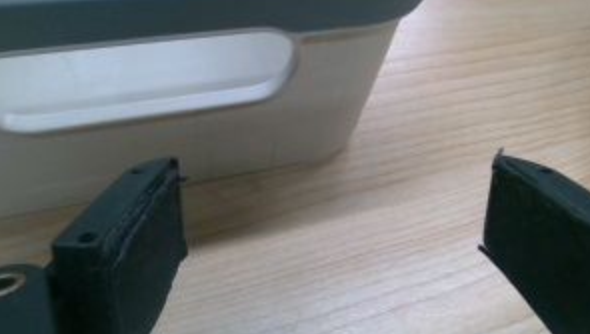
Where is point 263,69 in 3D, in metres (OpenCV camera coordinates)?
(-0.017, -0.053, 0.231)

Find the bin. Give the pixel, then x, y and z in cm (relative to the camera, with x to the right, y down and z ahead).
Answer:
(167,107), at (-4.0, -1.9, 13.6)

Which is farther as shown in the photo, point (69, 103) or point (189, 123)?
point (69, 103)

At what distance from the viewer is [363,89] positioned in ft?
0.527

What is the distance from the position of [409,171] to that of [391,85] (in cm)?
5.8

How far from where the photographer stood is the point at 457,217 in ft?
0.602

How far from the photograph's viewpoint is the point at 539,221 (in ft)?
0.270

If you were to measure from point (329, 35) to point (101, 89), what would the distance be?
0.134m

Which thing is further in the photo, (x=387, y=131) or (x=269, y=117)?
(x=387, y=131)

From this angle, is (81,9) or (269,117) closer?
(81,9)

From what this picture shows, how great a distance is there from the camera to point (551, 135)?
22.2cm

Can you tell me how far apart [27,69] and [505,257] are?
225 mm

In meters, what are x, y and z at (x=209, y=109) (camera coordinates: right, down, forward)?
(-0.028, -0.019, 0.140)

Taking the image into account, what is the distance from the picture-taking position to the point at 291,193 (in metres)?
0.181

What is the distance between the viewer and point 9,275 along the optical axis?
0.210ft

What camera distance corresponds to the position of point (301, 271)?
161 millimetres

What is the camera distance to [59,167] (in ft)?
0.469

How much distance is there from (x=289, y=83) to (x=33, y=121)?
0.078 m
